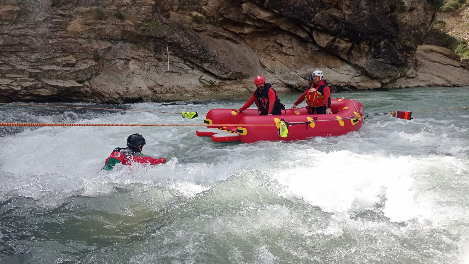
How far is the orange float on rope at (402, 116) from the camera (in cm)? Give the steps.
Edge pixels: (390, 114), (411, 116)
Actual size ≈ 32.4 cm
Size in pixels = sqrt((411 - 390)^2 + (116 - 114)^2) = 21 px
Focal length ≈ 310 px
Depth = focal length * actual size / size in pixels = 310 * 32.4 / 21 = 478.3 cm
